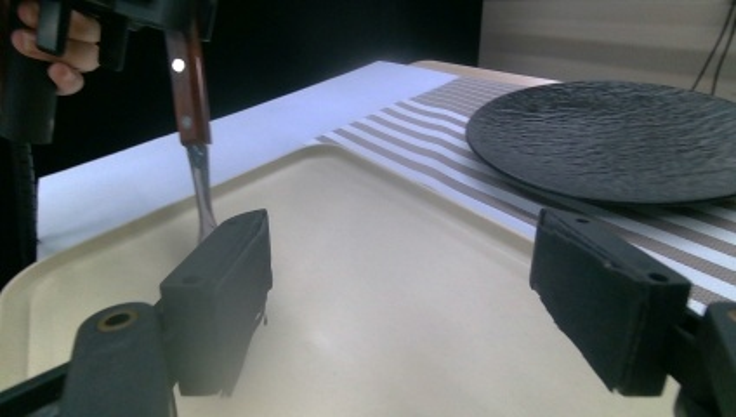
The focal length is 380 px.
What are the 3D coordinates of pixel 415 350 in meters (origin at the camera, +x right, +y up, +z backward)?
(0.023, -0.068, -0.181)

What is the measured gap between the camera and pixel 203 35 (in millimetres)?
179

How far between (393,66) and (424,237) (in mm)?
412

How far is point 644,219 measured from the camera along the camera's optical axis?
23.4 cm

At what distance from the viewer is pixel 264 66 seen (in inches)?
30.40

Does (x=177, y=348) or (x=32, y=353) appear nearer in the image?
(x=177, y=348)

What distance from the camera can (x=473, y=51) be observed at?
126.8 cm

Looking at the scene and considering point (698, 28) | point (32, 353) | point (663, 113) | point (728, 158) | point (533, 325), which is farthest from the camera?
point (698, 28)

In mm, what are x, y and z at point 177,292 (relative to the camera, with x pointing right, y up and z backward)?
(-32, -14, -63)

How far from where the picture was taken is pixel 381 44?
962 mm

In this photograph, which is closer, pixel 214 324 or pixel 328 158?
pixel 214 324

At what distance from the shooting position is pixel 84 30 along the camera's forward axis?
0.211 metres

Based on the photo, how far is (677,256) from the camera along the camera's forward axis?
206 millimetres

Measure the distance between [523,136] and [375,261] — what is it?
0.185 metres

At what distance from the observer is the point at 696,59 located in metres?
1.098

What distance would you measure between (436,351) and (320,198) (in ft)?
0.526

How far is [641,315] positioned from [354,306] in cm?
15.6

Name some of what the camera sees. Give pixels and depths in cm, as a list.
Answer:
- fork [191, 96]: 18.0 cm
